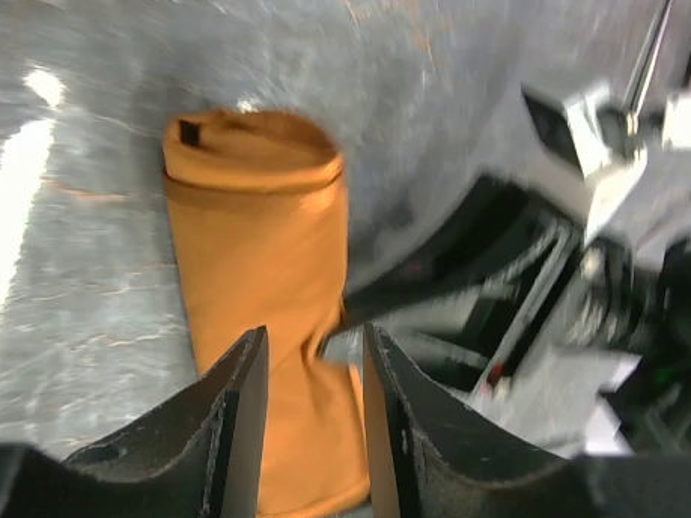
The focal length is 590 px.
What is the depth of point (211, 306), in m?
0.253
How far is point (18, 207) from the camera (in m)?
0.206
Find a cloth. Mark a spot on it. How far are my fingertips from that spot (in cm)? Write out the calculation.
Where the fingertips would meet: pixel (313, 336), depth ≈ 14.9 cm
Cloth: pixel (256, 191), depth ≈ 22.2 cm
Forward = object depth - fingertip depth = 22.2 - 14.9 = 7.3 cm
Right of the fingertips ≈ -2.2 cm
Down from the fingertips ≈ -4.5 cm
Total distance = √(forward² + right² + down²) = √(7.3² + (-2.2)² + (-4.5)²) = 8.9 cm
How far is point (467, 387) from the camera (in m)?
0.289
